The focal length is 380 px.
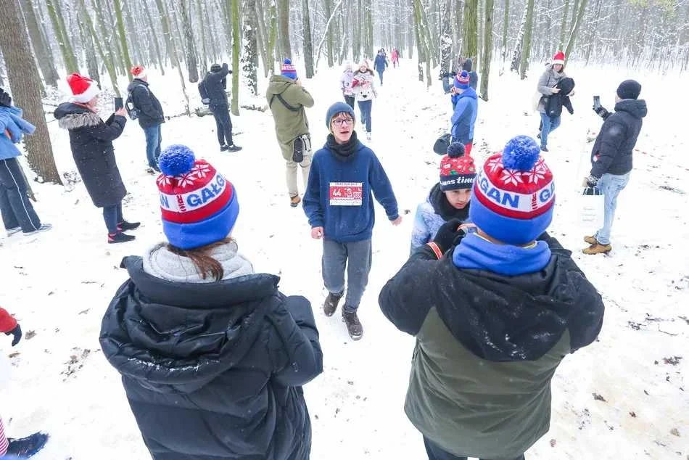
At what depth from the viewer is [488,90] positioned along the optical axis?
48.8ft

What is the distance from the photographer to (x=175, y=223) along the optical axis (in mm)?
1476

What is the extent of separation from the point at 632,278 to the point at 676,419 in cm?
216

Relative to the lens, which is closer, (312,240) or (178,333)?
(178,333)

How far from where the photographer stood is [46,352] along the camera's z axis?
3500mm

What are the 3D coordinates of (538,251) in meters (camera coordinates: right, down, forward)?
(0.72, 0.08, 1.40)

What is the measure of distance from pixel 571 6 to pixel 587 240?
52628 mm

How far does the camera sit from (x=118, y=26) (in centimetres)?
1361

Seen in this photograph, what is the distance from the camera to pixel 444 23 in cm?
1703

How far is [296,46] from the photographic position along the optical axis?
4256cm

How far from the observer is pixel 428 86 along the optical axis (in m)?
17.4

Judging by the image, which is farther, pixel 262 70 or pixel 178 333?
pixel 262 70

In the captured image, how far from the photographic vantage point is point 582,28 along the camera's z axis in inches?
1405

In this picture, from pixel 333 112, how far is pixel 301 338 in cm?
256

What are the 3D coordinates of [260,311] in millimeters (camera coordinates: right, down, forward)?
(-311, 303, 1403)

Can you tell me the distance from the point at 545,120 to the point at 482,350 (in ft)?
28.7

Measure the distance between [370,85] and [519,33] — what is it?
14.6 m

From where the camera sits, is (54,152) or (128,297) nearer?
(128,297)

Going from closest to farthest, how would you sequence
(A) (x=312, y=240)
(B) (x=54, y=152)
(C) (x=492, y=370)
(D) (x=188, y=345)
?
(D) (x=188, y=345)
(C) (x=492, y=370)
(A) (x=312, y=240)
(B) (x=54, y=152)

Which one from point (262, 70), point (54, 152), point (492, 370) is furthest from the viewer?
point (262, 70)

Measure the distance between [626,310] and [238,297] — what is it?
4.38 meters

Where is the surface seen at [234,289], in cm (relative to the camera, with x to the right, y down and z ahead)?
(-39, 21, 132)

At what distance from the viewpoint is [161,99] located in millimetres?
20531
